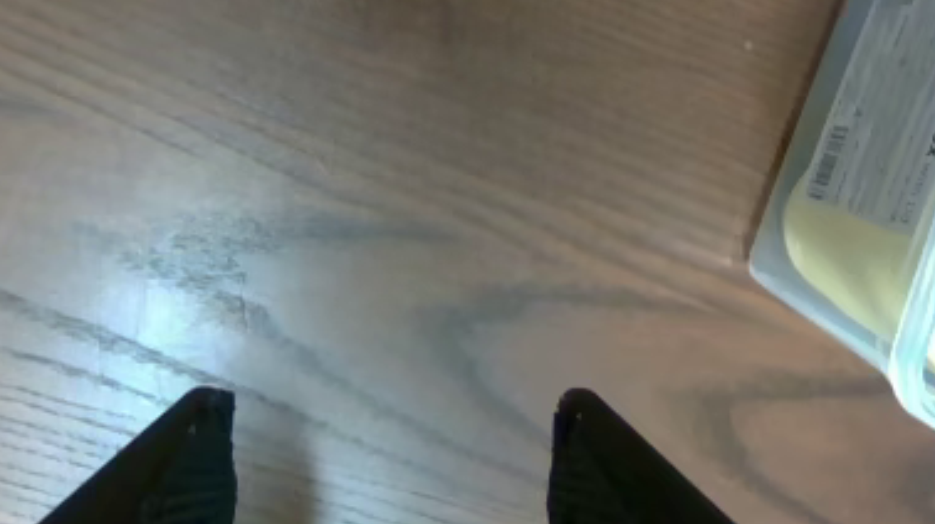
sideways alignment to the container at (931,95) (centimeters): 14.8 to the right
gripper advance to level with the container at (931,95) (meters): 0.128
